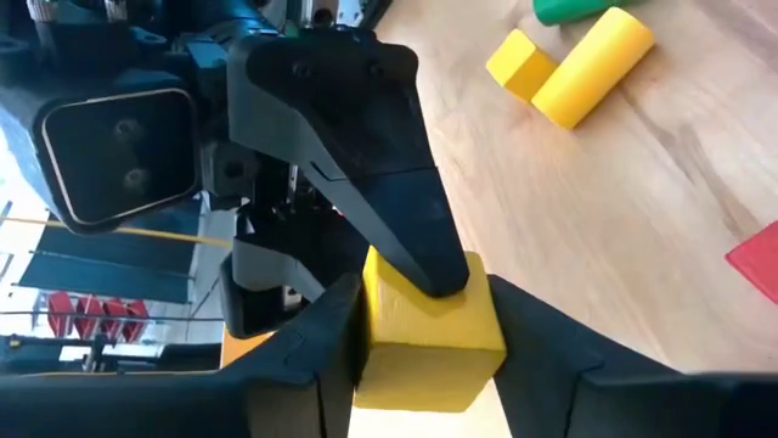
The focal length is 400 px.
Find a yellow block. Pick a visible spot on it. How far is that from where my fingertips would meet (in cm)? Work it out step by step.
Where the fingertips would meet: at (428, 292), depth ≈ 11.0 cm
Yellow block: at (435, 351), depth ≈ 8.1 cm
Forward = object depth - fingertip depth = 8.1 - 11.0 = -2.9 cm
Right of the fingertips ≈ -0.1 cm
Down from the fingertips ≈ 0.7 cm
Distance = √(forward² + right² + down²) = √((-2.9)² + (-0.1)² + 0.7²) = 3.0 cm
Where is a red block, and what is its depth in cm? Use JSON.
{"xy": [751, 257], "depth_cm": 13.4}
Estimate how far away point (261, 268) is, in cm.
14.8
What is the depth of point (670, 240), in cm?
17.9
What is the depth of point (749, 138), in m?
0.165
